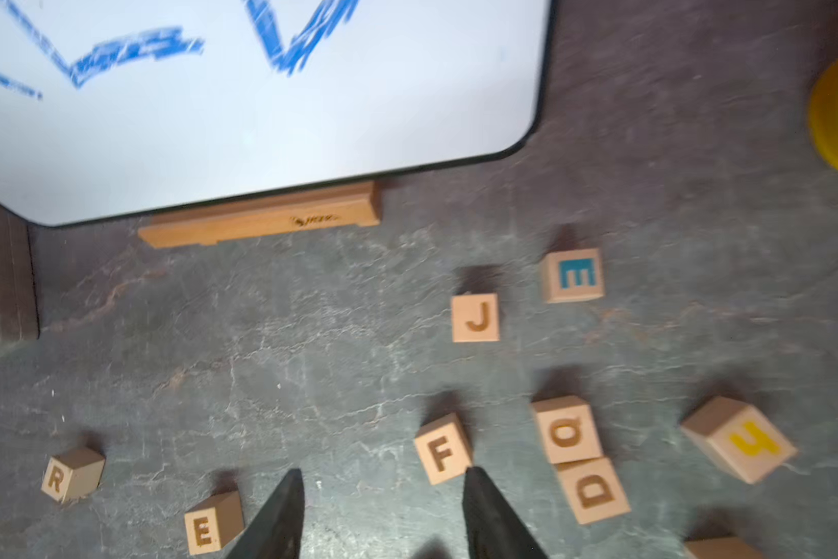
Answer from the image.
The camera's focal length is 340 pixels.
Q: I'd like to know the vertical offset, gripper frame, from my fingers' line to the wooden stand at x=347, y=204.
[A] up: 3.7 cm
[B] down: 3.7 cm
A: [A]
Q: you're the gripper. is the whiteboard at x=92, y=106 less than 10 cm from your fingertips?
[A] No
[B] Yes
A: [A]
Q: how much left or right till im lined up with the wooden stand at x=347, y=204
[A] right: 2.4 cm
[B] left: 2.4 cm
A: [B]
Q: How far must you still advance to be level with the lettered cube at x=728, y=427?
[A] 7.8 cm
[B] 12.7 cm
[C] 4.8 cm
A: [A]
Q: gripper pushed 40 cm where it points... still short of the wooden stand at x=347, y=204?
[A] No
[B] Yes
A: [A]
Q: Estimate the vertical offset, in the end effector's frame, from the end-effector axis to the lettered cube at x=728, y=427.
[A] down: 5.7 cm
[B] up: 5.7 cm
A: [A]
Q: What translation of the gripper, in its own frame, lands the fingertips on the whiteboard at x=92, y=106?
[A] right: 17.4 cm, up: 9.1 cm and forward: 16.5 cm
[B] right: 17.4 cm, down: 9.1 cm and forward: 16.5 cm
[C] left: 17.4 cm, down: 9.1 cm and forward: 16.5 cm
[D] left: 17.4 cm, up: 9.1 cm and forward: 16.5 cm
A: [D]
